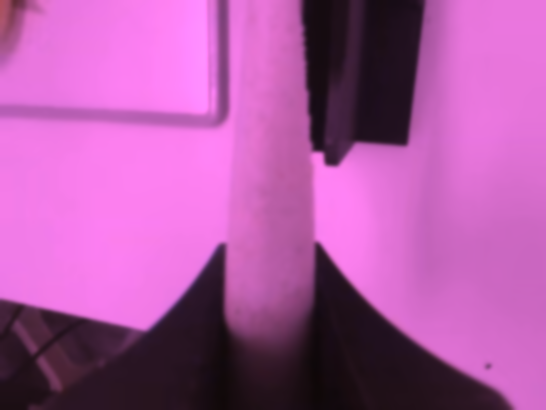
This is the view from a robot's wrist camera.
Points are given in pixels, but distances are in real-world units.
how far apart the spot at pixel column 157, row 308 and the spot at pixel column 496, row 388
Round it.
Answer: Best guess: 24 centimeters.
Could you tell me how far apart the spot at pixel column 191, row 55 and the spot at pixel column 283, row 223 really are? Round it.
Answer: I'd say 21 centimeters.
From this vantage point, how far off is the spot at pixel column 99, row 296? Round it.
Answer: It's 34 centimeters away.
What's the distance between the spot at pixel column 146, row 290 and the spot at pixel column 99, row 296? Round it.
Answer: About 4 centimeters.
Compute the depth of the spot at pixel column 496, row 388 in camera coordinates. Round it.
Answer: It's 27 centimeters away.
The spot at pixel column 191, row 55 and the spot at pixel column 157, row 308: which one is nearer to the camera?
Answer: I'd say the spot at pixel column 191, row 55.
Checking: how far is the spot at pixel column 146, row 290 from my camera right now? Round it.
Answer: Its depth is about 32 centimeters.
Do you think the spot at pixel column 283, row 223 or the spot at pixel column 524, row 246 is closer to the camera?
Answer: the spot at pixel column 283, row 223
